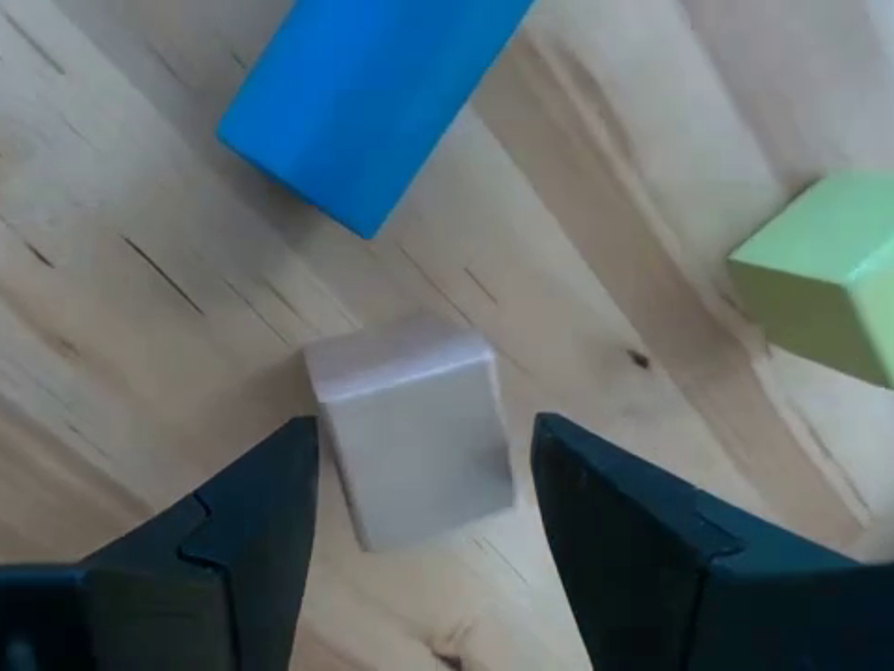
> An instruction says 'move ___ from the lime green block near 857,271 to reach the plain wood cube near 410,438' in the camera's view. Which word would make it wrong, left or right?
right
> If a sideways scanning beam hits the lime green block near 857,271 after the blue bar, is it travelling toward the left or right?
right
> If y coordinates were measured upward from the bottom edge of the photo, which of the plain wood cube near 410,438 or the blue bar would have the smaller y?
the plain wood cube
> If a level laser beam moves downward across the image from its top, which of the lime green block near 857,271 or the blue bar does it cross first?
the blue bar
